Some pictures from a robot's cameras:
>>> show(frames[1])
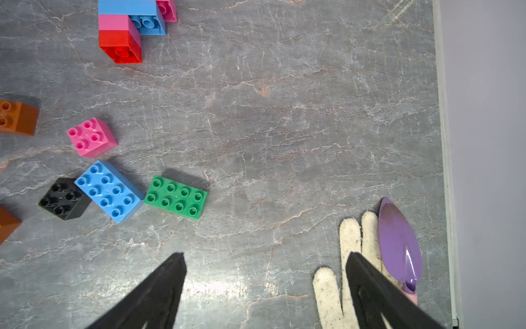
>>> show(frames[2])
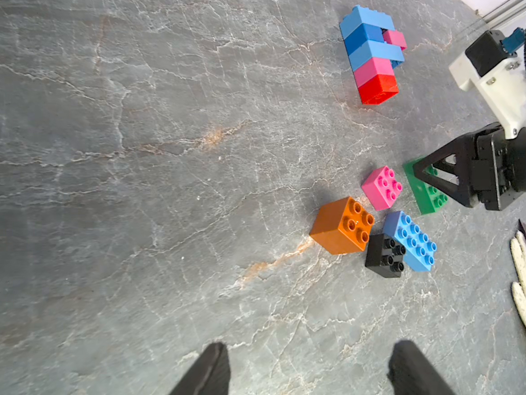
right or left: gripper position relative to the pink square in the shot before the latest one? right
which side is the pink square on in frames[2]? right
